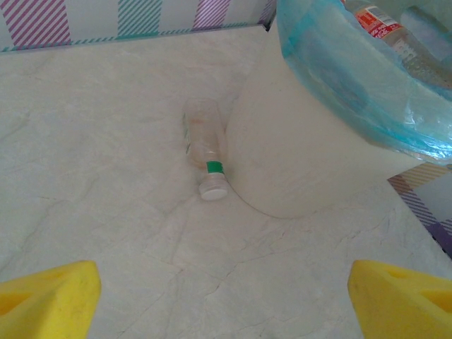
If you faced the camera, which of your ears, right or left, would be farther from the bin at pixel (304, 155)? right
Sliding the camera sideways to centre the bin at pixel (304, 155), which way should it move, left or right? right
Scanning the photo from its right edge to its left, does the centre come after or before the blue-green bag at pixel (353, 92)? after
